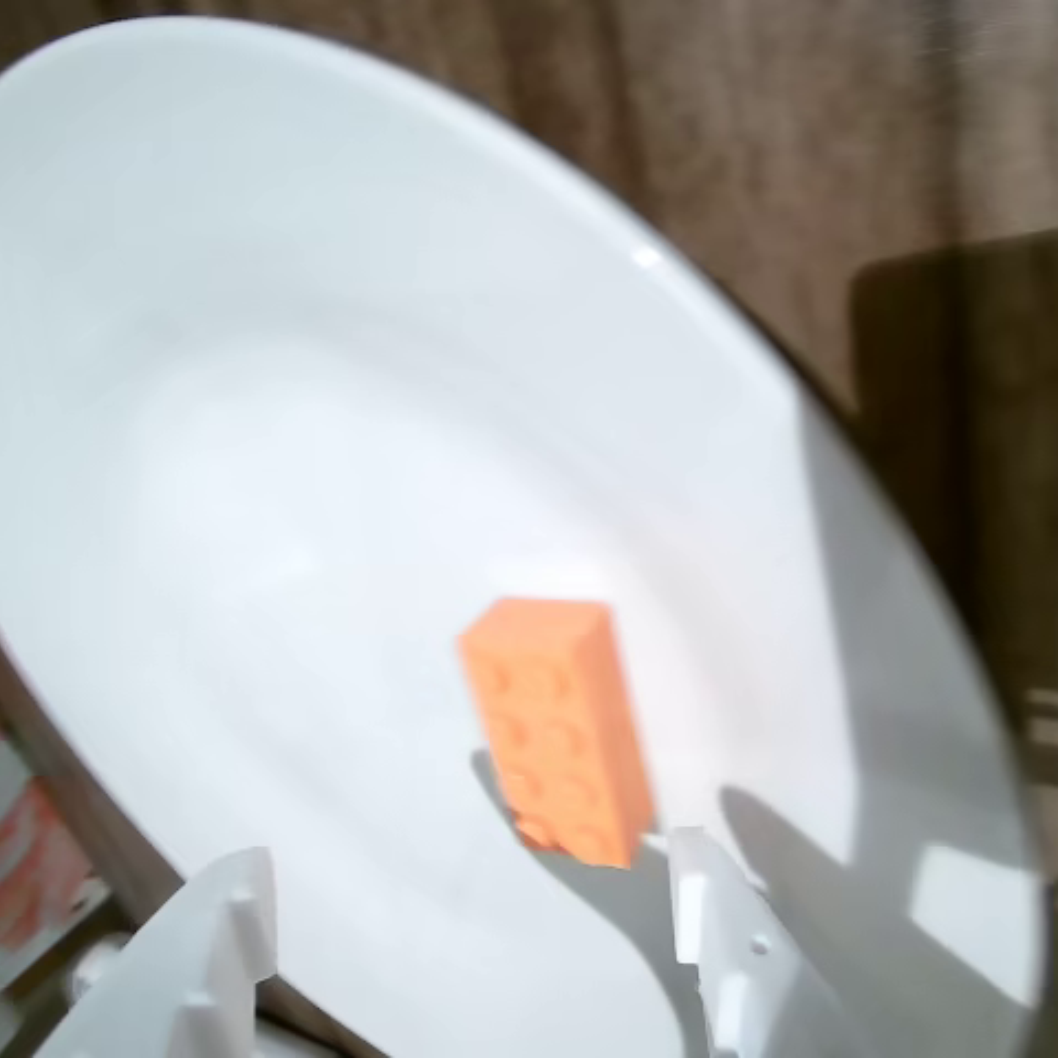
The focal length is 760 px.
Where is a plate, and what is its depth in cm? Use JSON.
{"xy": [305, 369], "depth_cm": 9.8}
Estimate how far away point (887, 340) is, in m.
0.069
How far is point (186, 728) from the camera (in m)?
0.145
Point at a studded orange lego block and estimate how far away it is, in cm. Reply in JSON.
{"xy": [538, 655], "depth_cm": 9.0}
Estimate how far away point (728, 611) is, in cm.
7.9
